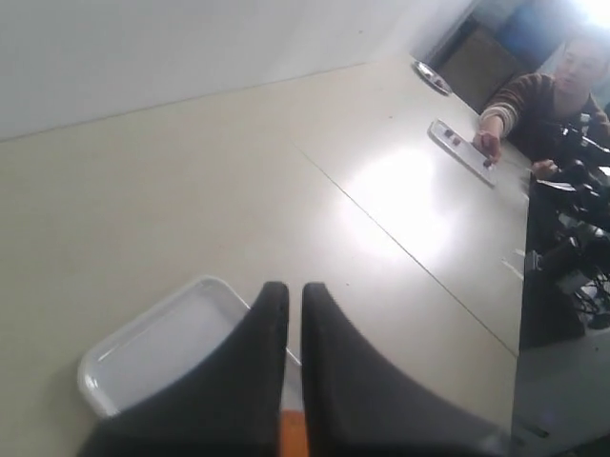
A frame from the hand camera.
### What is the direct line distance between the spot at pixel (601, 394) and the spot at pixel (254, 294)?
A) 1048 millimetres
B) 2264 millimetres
A

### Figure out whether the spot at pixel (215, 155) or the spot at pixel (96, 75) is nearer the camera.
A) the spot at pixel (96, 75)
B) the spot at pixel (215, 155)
A

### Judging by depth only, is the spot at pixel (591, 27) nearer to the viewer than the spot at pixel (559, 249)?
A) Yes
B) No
B

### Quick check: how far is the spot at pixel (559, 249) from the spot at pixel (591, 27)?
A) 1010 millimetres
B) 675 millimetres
A

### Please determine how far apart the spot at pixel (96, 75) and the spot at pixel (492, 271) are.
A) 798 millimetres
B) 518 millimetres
A

